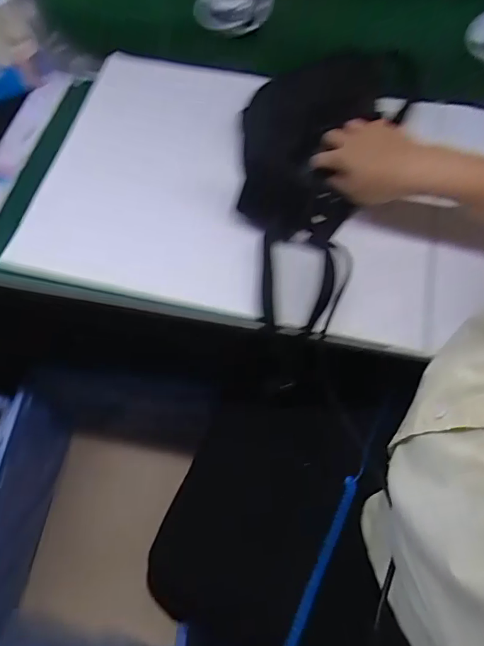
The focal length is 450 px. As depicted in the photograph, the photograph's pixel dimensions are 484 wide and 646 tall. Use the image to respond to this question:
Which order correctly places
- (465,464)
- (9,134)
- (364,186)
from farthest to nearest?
(9,134), (364,186), (465,464)

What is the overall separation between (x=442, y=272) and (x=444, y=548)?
1.130ft

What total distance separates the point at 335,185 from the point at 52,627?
3.778ft

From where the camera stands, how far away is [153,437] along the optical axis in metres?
1.188

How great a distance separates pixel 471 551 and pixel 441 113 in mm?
535

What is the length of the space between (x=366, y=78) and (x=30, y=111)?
0.446m

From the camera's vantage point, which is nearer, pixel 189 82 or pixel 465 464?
pixel 465 464

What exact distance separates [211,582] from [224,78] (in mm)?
703

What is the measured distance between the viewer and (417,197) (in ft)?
1.603

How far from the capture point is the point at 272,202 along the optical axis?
1.691 feet

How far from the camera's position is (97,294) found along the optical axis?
51.2cm

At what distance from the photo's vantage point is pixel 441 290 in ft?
1.641

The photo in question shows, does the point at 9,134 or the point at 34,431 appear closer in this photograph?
the point at 9,134

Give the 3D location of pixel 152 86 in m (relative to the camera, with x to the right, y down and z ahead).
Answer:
(-0.124, -0.327, 0.628)

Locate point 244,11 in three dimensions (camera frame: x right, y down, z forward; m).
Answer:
(0.003, -0.422, 0.617)

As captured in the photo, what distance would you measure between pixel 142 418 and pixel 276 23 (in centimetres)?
90.0

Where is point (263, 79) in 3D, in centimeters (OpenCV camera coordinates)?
(3.0, -34.0, 63.7)

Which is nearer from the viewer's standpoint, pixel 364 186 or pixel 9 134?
pixel 364 186

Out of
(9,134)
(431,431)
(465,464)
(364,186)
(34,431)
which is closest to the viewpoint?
(465,464)

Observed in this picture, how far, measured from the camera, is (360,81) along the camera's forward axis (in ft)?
1.871

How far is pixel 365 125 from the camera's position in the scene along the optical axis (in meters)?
0.511

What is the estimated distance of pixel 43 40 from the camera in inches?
23.83

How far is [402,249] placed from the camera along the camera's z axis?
50.8 cm
